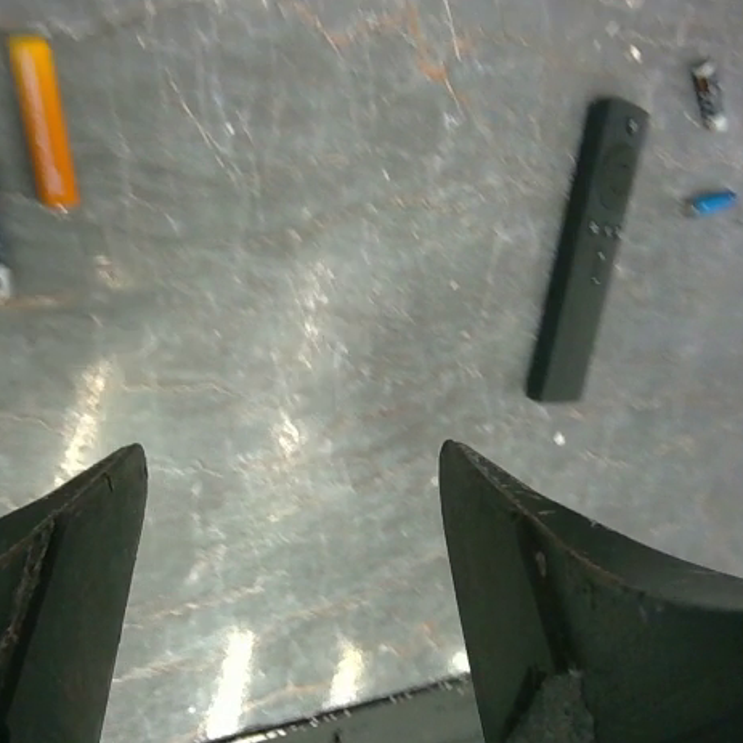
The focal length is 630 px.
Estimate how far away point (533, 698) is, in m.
0.09
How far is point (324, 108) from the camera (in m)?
0.22
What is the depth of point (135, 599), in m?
0.23
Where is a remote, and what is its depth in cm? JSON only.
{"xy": [615, 124], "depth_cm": 29.8}
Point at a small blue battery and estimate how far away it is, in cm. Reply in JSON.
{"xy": [711, 203], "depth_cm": 36.9}
